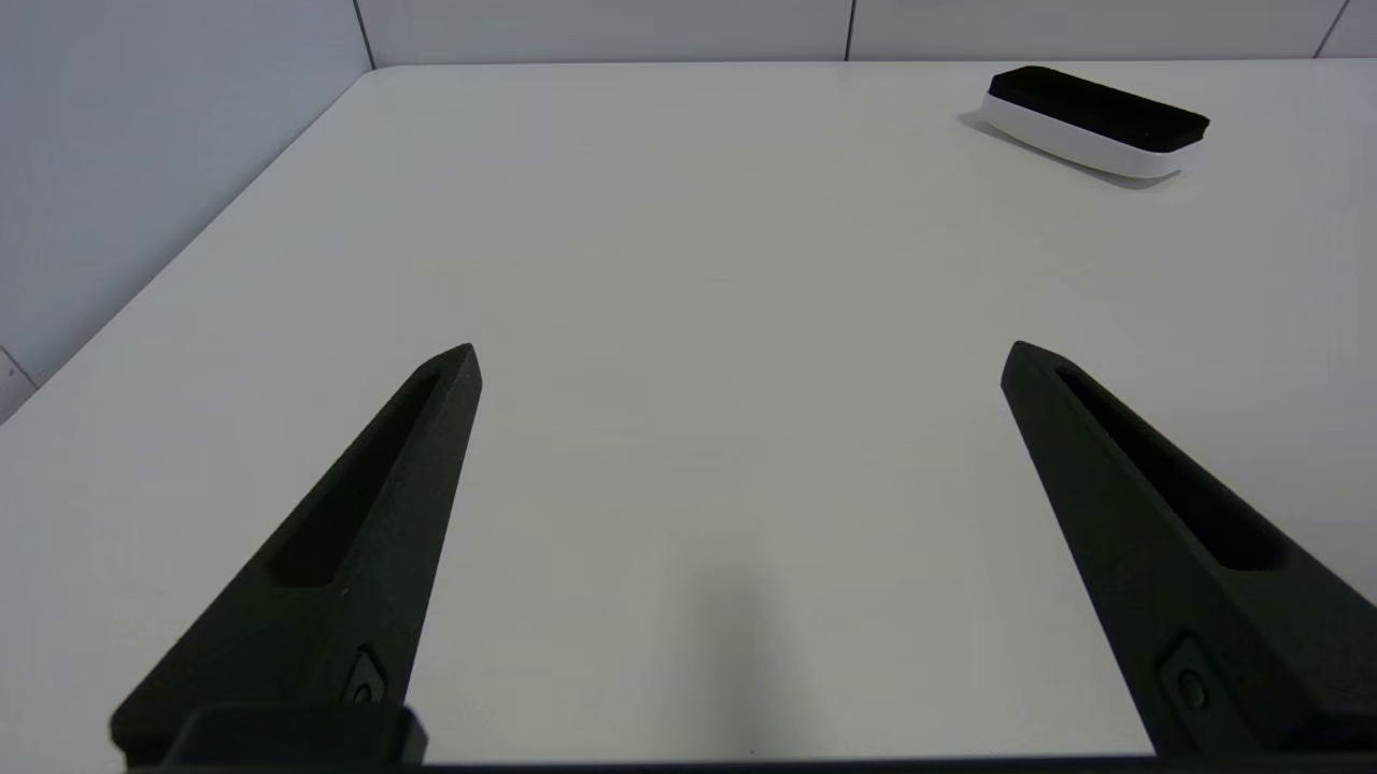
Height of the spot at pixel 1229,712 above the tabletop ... 0.111 m.
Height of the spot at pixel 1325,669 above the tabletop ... 0.121 m.
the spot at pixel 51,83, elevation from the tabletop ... 0.086 m.
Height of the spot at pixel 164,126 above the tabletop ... 0.049 m.
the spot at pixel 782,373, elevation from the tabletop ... 0.000 m.
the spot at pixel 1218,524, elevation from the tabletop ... 0.116 m.
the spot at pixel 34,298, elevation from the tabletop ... 0.022 m.
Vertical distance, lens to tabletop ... 0.183 m.
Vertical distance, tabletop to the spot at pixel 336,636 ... 0.119 m.
